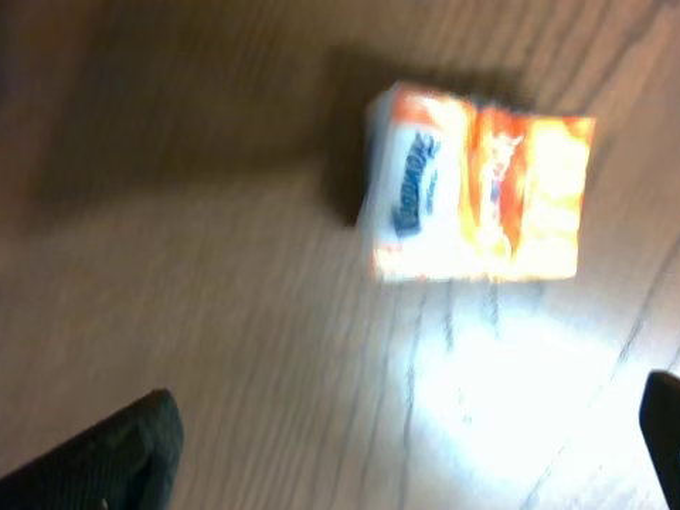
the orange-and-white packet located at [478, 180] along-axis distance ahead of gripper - 67 millimetres
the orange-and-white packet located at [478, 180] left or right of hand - right
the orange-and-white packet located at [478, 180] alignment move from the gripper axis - right by 24 millimetres, then up by 32 millimetres
